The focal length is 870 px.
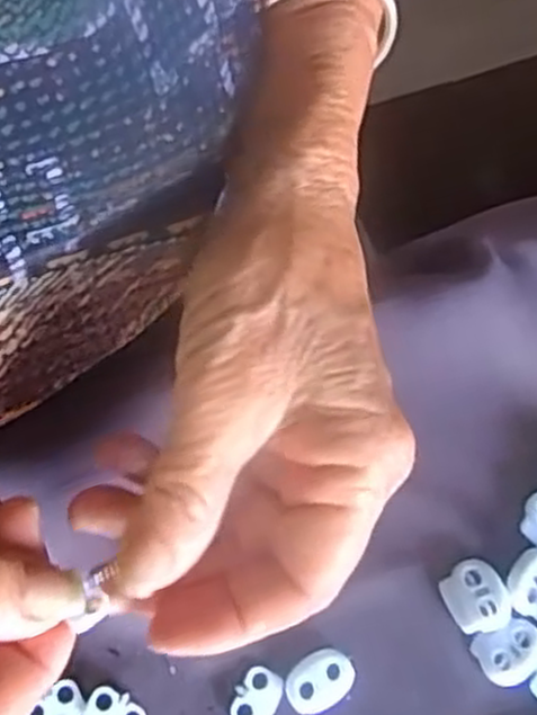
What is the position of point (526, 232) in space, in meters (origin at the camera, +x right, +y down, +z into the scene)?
(0.097, -0.047, 0.334)

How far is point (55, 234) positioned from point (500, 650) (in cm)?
19.0

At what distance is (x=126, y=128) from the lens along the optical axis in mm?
209

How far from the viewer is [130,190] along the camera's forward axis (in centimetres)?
22.7

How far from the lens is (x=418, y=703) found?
27.9cm

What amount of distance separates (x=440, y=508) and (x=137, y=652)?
0.11 meters

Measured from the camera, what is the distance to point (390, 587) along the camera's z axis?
290 mm

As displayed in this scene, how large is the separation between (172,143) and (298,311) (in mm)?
54

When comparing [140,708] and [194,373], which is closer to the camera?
[194,373]

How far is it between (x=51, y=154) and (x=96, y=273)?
5.9 centimetres

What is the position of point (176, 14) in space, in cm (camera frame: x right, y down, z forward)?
(-2.2, -8.3, 20.7)

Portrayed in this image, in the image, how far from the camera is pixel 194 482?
0.22 metres

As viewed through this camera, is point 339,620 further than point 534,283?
No

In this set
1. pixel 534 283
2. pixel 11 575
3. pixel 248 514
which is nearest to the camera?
pixel 11 575

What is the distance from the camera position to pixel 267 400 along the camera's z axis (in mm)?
219

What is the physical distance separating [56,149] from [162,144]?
1.15 inches

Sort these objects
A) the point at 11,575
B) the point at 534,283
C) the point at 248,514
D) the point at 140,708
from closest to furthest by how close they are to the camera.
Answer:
the point at 11,575 → the point at 248,514 → the point at 140,708 → the point at 534,283

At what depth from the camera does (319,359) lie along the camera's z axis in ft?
0.72

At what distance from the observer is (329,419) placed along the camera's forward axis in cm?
22.0

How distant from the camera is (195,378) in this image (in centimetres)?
21.9

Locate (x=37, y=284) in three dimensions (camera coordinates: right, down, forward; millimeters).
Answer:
(-68, -22, 251)

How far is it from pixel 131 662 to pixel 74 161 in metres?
0.16

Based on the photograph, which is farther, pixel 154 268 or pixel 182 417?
pixel 154 268
